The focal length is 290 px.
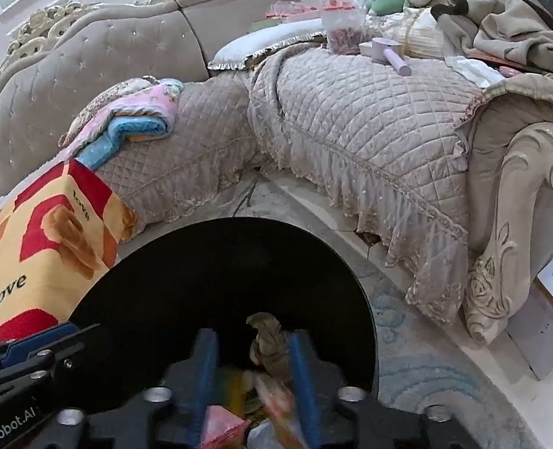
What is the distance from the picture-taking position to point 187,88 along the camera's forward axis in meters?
1.093

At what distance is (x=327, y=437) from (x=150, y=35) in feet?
5.701

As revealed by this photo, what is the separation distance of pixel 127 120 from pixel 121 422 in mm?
983

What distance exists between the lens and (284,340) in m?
0.248

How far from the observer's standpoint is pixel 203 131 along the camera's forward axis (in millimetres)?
1022

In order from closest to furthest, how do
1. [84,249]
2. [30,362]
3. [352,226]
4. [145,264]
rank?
[30,362] → [145,264] → [84,249] → [352,226]

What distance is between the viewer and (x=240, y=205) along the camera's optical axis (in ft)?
3.545

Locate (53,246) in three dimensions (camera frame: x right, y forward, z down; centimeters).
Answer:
(-22.9, 24.1, 1.5)

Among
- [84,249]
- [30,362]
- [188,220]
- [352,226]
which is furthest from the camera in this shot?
[188,220]

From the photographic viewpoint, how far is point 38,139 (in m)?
1.165

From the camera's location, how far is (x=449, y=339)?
0.527 m

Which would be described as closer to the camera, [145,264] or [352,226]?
[145,264]

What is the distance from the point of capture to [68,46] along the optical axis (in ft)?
3.490

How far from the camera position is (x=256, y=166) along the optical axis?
3.966 feet

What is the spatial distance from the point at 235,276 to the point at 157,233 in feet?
3.043

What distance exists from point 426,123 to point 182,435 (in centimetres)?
55.1

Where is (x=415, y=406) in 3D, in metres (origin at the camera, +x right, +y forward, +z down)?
(0.279, 0.443, 0.335)

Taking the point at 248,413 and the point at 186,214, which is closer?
the point at 248,413

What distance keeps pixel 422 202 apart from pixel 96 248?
0.552m

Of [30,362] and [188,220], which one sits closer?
[30,362]

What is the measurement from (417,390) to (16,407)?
61.4 centimetres

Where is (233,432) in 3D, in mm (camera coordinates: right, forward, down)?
(-26, 161, 139)

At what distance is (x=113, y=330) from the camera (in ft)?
0.634
